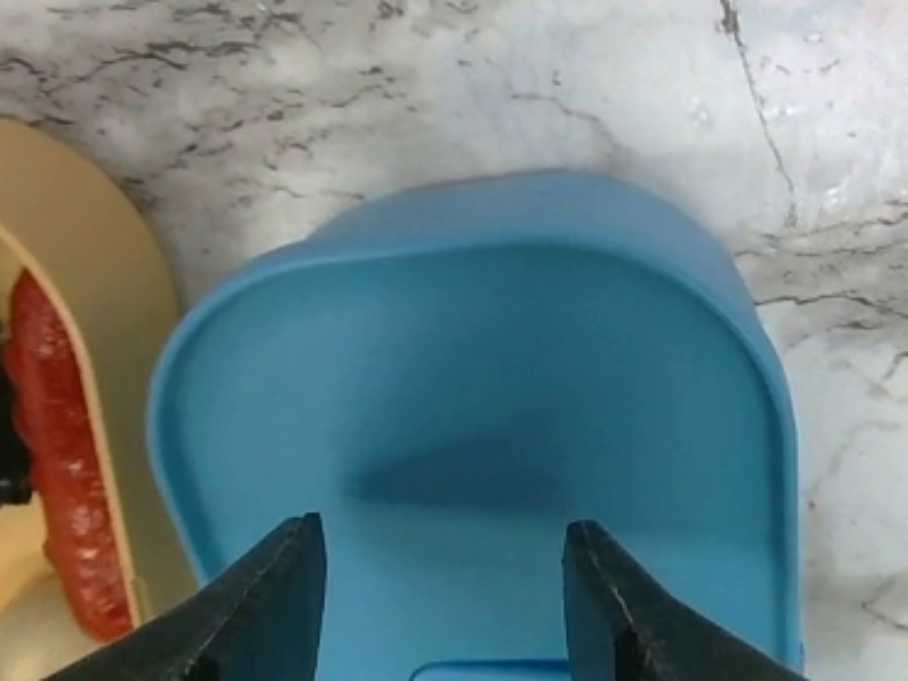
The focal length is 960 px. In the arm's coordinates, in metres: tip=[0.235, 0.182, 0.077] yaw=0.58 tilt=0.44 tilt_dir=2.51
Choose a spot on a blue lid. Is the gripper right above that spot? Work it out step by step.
Blue lid: at (479, 364)
Where the gripper would land: (456, 502)
Gap right in the image: about 0.004 m
Gap up in the image: about 0.026 m
Image right, in the arm's axes = (cos(yaw), sin(yaw)) = (cos(0.58), sin(0.58)) = (0.836, 0.548)
Image up, in the arm's axes = (-sin(yaw), cos(yaw)) = (-0.548, 0.836)
Move = gap right * image right + gap up * image up = 0.004 * (0.836, 0.548) + 0.026 * (-0.548, 0.836) = (-0.011, 0.024) m
New position = tip + move = (0.235, 0.182) + (-0.011, 0.024) = (0.224, 0.206) m
Length of the move = sqrt((-0.011)^2 + 0.024^2) = 0.026 m
Lined up (within 0.02 m)? 0.026 >= 0.02, so no
